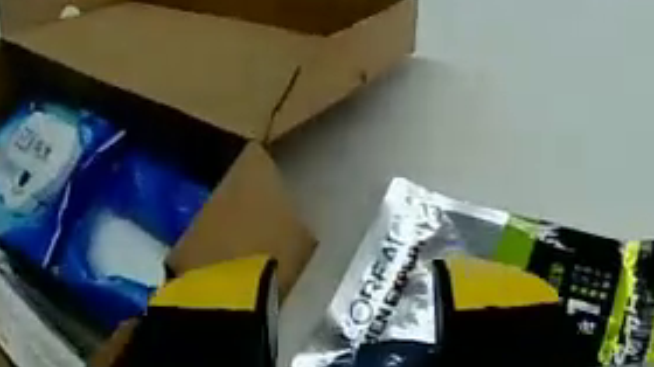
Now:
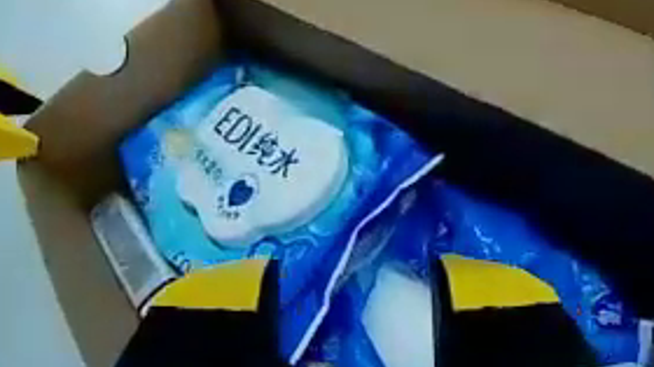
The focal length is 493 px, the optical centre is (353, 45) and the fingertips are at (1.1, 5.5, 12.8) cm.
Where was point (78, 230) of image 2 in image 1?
out of view
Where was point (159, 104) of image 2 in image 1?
out of view
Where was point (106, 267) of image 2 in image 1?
out of view
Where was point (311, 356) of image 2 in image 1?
[53, 262]
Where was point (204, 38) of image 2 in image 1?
[4, 82]
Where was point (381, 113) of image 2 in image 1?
[99, 113]
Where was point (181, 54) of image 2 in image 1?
out of view
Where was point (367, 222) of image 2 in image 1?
[77, 175]
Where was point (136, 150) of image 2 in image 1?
out of view
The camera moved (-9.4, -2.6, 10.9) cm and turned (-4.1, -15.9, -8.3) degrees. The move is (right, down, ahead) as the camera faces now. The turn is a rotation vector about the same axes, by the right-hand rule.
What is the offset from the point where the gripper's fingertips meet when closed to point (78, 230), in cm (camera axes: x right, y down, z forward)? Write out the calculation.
Match in image 1: out of view, so can't triangulate
Depth ≈ 21.3 cm
Right of the camera ≈ -14.2 cm
Down from the camera ≈ 9.6 cm
From the fingertips = (right, down, depth) − fingertips = (-14.2, 9.6, 21.3) − (1.1, 5.5, 12.8) = (-15.3, 4.1, 8.5) cm
If I closed now, would that point be between the fingertips? no
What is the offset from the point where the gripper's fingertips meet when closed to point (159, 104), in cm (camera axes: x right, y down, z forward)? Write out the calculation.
Match in image 1: out of view, so can't triangulate
Depth ≈ 28.1 cm
Right of the camera ≈ -11.7 cm
Down from the camera ≈ 3.6 cm
From the fingertips = (right, down, depth) − fingertips = (-11.7, 3.6, 28.1) − (1.1, 5.5, 12.8) = (-12.8, -1.9, 15.3) cm
If I closed now, would that point be between the fingertips? no
